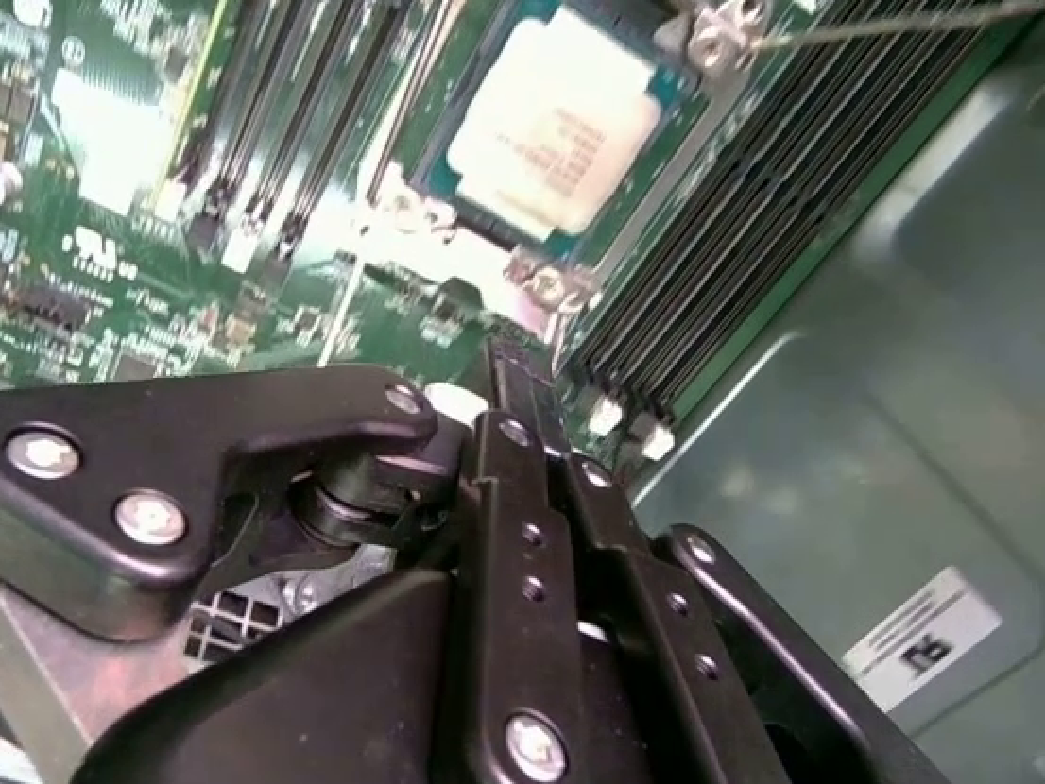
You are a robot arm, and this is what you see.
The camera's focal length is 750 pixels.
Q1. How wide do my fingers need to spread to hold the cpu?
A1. 4.3 cm

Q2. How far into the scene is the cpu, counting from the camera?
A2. 18.4 cm

